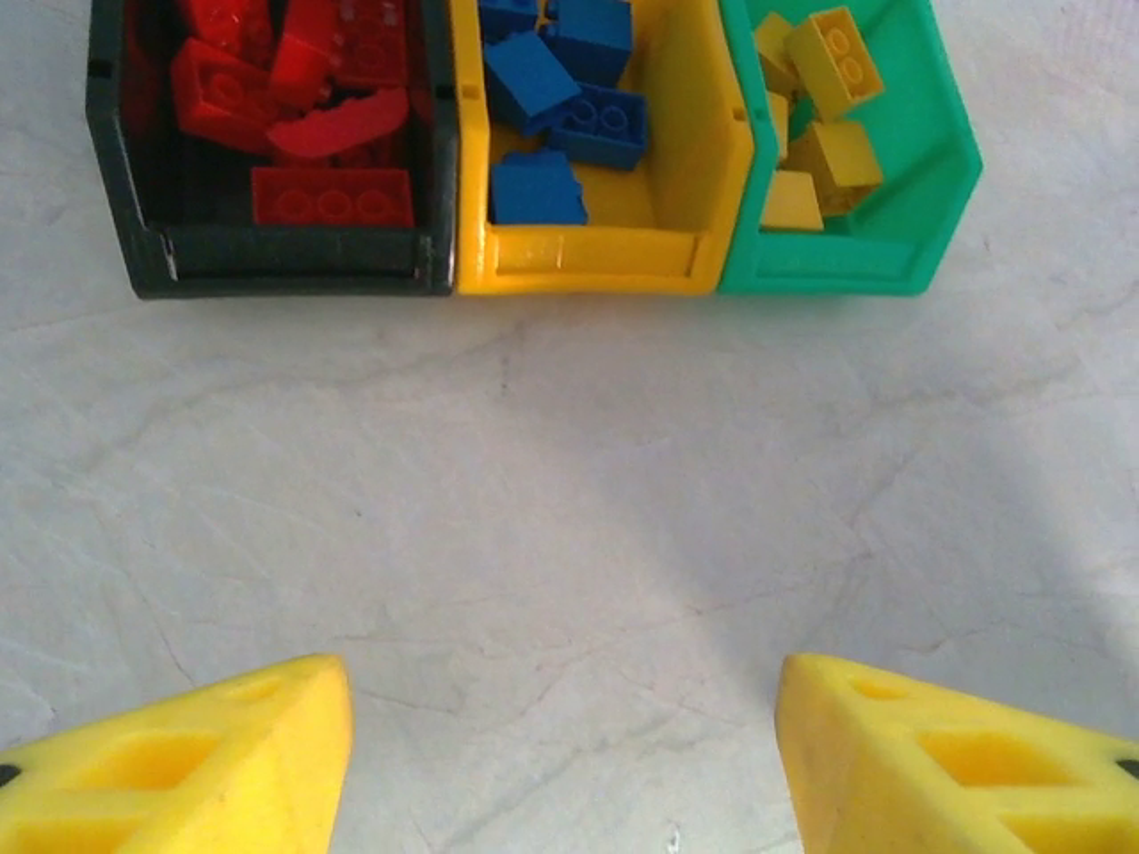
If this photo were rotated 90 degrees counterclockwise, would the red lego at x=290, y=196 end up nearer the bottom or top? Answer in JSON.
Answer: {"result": "bottom"}
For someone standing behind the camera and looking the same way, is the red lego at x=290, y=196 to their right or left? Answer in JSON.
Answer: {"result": "left"}
